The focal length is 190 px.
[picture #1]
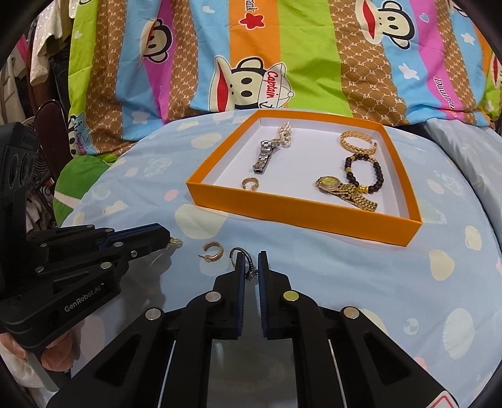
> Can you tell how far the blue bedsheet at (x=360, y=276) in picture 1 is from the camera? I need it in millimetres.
approx. 120 mm
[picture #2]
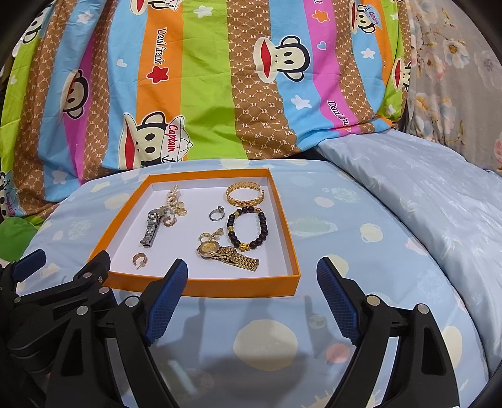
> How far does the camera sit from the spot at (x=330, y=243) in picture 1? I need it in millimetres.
approx. 143 mm
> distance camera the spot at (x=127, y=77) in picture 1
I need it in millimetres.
approx. 385 mm
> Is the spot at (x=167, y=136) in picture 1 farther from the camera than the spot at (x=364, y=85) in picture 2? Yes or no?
no
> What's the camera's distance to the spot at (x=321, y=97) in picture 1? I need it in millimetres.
approx. 385 mm
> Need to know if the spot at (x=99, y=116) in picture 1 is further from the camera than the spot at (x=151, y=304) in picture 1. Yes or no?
yes
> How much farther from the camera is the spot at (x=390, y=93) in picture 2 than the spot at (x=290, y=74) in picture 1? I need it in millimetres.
232 mm
